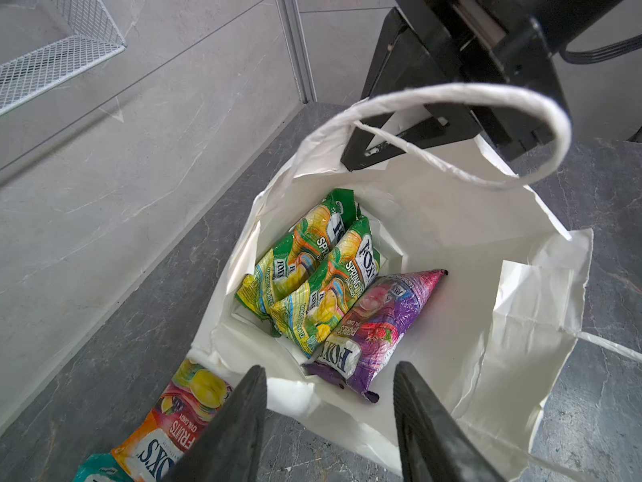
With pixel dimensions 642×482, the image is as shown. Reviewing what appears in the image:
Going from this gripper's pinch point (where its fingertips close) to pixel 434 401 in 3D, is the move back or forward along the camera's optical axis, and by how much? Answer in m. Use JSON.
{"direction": "back", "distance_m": 0.021}

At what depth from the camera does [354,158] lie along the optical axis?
186 mm

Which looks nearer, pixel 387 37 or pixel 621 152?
pixel 387 37

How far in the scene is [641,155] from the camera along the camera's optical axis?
434mm

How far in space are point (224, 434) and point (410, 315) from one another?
0.180 metres

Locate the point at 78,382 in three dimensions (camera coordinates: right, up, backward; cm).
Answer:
(-34.6, -18.8, -40.5)

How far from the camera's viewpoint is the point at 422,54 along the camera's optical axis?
0.119 m

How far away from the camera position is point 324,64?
2.245ft

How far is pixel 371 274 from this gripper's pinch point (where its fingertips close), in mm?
218

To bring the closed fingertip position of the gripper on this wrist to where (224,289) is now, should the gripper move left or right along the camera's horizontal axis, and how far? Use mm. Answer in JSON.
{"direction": "left", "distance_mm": 48}

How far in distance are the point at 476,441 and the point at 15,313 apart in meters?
0.550

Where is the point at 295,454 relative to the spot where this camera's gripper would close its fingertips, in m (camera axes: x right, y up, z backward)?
(-0.031, -0.173, -0.211)

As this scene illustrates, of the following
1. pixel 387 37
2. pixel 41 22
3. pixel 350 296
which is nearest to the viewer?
pixel 387 37

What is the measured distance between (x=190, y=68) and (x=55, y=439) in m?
0.551

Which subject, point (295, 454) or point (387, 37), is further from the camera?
point (295, 454)

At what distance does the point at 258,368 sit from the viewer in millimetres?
93

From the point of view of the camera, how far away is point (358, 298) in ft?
0.937

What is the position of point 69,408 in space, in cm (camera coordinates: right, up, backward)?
(-34.2, -21.2, -38.7)

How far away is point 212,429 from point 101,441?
42.3 centimetres

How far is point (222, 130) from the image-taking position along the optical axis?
22.53 inches

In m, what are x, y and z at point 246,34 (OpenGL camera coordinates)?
(-0.156, 0.406, -0.555)

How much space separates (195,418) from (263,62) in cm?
64.9

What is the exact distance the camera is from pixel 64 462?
1.151 feet

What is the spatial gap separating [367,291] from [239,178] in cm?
42.9

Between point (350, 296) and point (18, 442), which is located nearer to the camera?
point (350, 296)

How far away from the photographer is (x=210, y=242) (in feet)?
1.661

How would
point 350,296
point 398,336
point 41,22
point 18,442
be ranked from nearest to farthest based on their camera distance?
point 398,336 → point 350,296 → point 41,22 → point 18,442
